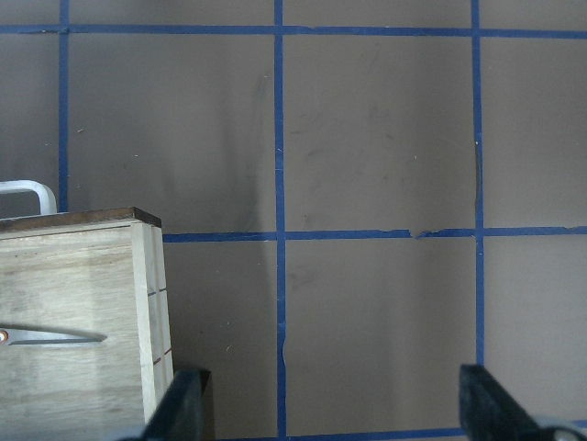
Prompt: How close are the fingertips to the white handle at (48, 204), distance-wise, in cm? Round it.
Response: Roughly 29 centimeters.

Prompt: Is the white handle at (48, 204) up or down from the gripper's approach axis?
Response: You'd move up.

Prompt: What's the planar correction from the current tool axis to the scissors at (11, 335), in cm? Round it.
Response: Go 25 centimeters to the left and 6 centimeters down.

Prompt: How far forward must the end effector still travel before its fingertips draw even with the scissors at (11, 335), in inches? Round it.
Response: About 7 inches, forward only.

